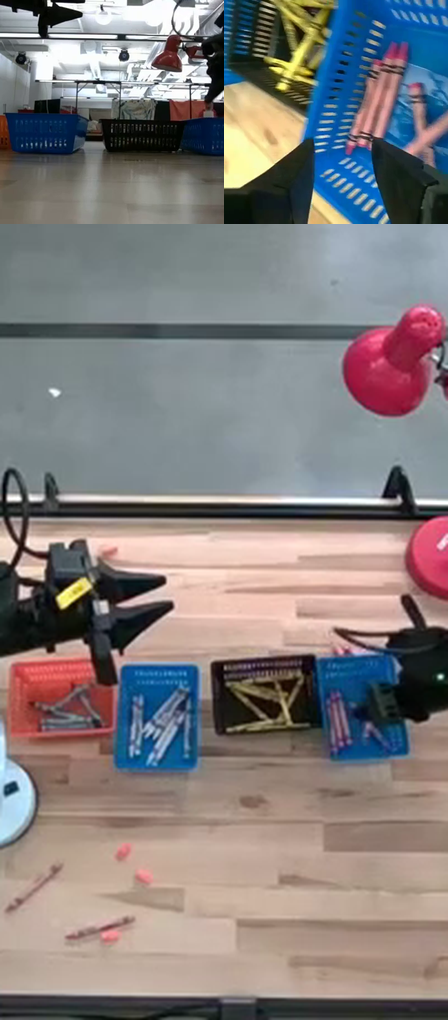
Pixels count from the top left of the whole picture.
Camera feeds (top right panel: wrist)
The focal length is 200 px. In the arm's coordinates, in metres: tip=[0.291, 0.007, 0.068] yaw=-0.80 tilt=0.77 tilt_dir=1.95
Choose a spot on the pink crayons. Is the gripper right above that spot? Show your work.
Pink crayons: at (379, 96)
Going straight down, the gripper lands at: (401, 128)
Gap right in the image ~ -0.015 m
Gap up in the image ~ 0.026 m
Image right, in the arm's axes = (cos(yaw), sin(yaw)) = (cos(-0.80), sin(-0.80)) = (0.697, -0.717)
Image up, in the arm's axes = (-sin(yaw), cos(yaw)) = (0.717, 0.697)
Move = gap right * image right + gap up * image up = -0.015 * (0.697, -0.717) + 0.026 * (0.717, 0.697) = (0.008, 0.029) m
Target = tip + move = (0.291, 0.007) + (0.008, 0.029) = (0.299, 0.036) m
Distance to move = sqrt(0.008**2 + 0.029**2) = 0.030 m
Lined up (within 0.02 m)? 0.030 >= 0.02, so no
